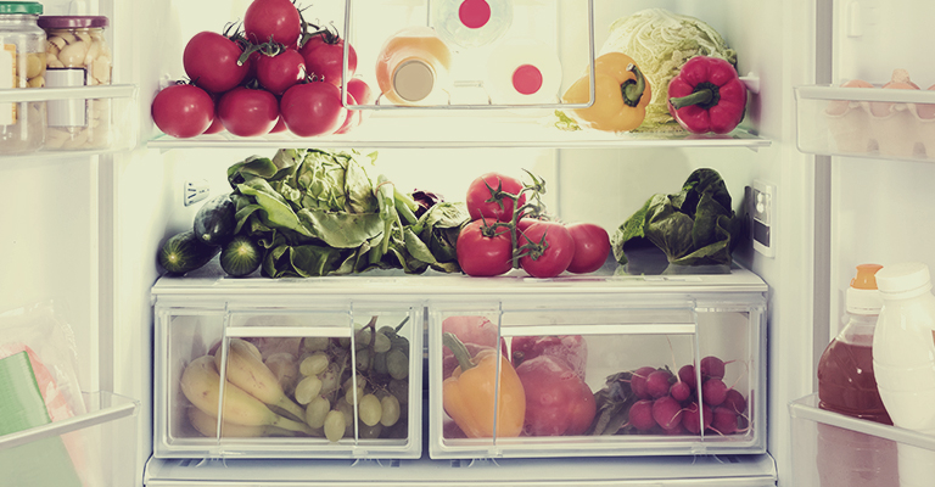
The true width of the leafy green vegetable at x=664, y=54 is 0.17 meters.
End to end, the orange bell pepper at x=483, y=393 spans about 0.14 meters.
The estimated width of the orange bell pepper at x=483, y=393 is 0.09 meters.
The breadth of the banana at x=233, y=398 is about 0.04 meters.
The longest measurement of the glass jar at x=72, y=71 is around 0.12 meters.
